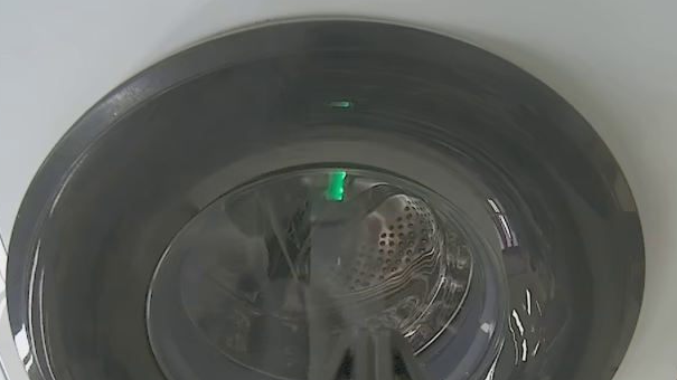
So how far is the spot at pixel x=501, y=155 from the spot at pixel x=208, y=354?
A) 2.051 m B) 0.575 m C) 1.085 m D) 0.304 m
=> D) 0.304 m
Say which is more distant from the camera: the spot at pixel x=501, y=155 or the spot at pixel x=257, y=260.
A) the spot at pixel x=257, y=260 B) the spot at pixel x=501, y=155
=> A) the spot at pixel x=257, y=260
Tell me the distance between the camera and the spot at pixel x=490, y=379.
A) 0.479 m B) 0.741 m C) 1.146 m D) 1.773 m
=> A) 0.479 m
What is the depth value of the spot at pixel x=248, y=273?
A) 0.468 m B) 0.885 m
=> A) 0.468 m
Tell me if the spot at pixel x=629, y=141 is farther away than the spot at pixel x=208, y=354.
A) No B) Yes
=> A) No
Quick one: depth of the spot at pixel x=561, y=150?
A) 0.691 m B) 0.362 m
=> B) 0.362 m
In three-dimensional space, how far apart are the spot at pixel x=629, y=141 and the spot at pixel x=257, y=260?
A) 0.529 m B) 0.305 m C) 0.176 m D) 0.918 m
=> B) 0.305 m
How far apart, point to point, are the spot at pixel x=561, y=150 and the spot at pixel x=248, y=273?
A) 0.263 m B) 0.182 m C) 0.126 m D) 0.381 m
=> A) 0.263 m
